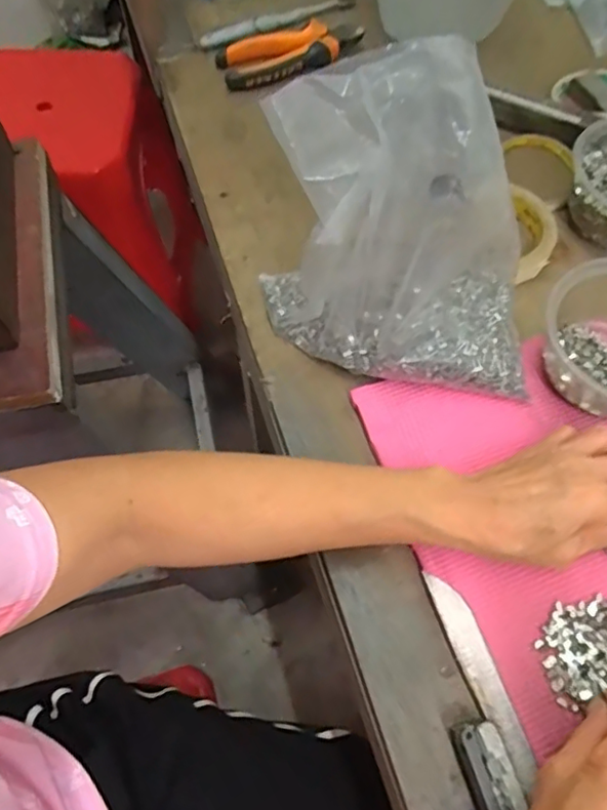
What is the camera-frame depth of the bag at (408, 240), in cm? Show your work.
Edge pixels: (399, 43), (399, 380)
Physical size across the view ≈ 21.9 cm
Size in the image = 380 - 43 = 337 px
Focal length ≈ 610 px
Distance = focal length * physical size / size in the image = 610 * 21.9 / 337 = 39.6 cm
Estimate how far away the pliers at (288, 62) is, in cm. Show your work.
Edge pixels: (226, 86), (364, 34)
Physical size across the view ≈ 14.7 cm
Size in the image = sqrt((364 - 226)^2 + (86 - 34)^2) = 147 px
Distance = focal length * physical size / size in the image = 610 * 14.7 / 147 = 61.0 cm
